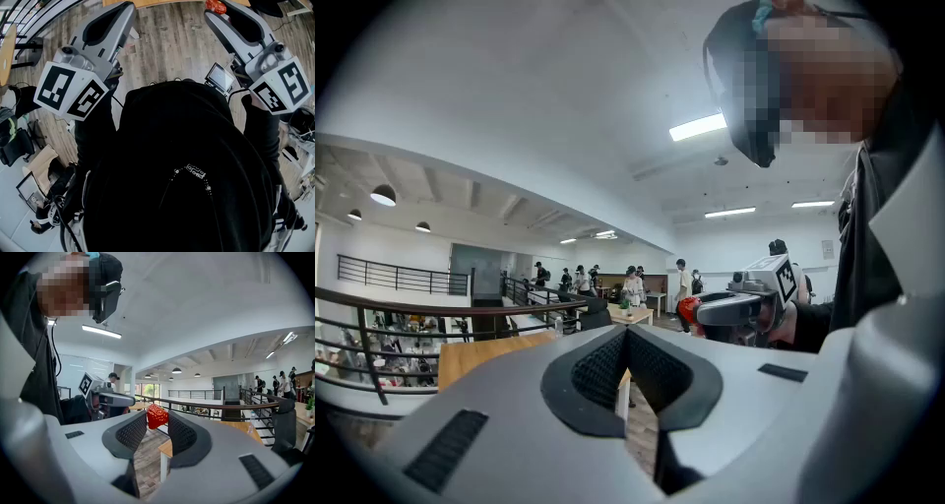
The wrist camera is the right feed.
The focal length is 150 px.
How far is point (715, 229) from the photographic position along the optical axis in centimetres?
371.4

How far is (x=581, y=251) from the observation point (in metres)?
5.751

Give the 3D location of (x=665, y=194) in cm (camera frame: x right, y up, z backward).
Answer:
(74.3, 130.4, -303.0)

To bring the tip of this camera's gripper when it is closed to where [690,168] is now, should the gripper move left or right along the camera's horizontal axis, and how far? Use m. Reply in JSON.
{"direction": "right", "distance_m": 1.028}

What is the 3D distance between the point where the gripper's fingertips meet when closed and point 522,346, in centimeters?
121.6

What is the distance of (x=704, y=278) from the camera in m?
3.704

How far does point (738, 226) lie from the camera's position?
3.412 m

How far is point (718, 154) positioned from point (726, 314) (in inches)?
103.25

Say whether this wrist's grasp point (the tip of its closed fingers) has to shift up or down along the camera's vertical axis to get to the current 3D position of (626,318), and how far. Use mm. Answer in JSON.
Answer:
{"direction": "down", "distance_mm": 672}

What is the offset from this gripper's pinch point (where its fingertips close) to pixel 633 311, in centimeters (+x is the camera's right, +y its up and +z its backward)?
(3.4, -70.7, -181.3)

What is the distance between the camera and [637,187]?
2533mm

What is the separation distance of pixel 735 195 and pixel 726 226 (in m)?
1.035

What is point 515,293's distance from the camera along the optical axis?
363.8 cm

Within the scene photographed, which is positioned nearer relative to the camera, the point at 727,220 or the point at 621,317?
the point at 621,317

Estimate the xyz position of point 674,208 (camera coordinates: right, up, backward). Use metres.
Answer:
(1.093, 1.153, -3.581)

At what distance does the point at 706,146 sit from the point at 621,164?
1.308 m

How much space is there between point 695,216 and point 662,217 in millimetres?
1127

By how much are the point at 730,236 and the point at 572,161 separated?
3.921 metres

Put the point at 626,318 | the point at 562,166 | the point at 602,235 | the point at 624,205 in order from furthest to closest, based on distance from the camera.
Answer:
1. the point at 602,235
2. the point at 624,205
3. the point at 626,318
4. the point at 562,166

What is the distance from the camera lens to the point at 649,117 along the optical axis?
1438 millimetres

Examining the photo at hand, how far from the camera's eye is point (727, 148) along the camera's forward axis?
1.680 metres

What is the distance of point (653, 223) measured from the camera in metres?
2.948

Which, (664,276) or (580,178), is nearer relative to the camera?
(580,178)

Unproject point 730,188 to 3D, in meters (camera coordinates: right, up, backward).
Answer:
(2.050, 1.359, -2.560)

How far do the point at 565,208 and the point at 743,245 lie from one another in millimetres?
4059

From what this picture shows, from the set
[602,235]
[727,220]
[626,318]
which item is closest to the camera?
[626,318]
